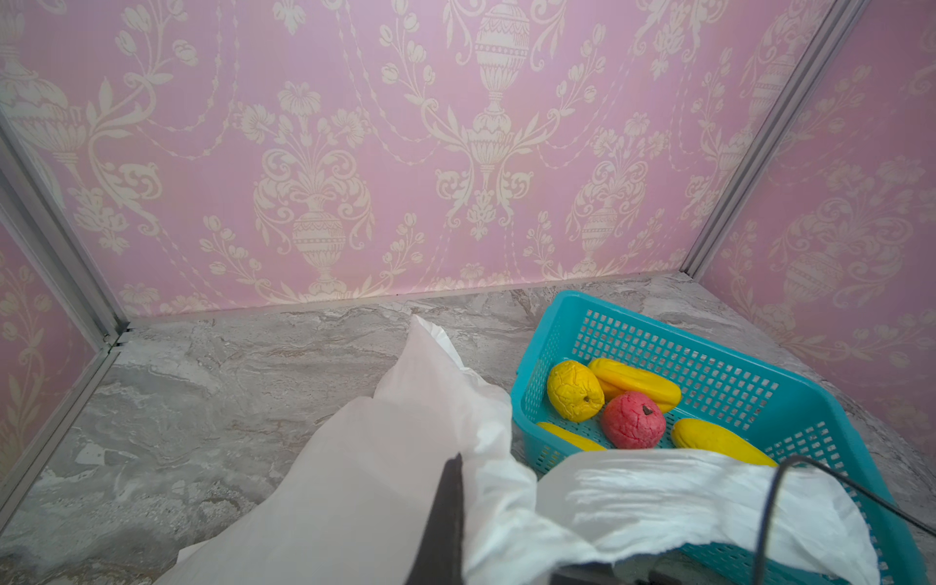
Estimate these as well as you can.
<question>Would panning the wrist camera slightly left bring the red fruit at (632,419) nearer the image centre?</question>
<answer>No.</answer>
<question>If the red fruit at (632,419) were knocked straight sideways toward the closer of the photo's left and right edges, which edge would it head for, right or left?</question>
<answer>Right.</answer>
